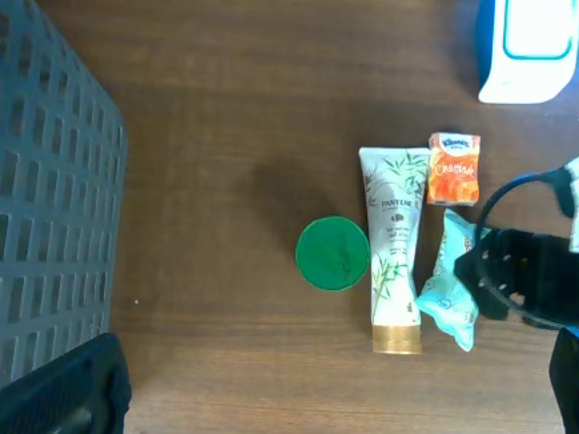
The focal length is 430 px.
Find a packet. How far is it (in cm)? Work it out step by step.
Pixel: (454, 148)
Endpoints: (452, 204), (454, 135)
Apparent span = sqrt((454 - 452)**2 + (204 - 135)**2) = 69 px
Actual span ~ 7.4 cm
Depth = focal length * actual span / apparent span = 430 * 7.4 / 69 = 46.1 cm
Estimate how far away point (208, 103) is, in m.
0.482
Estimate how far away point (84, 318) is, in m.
0.353
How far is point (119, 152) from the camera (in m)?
0.439
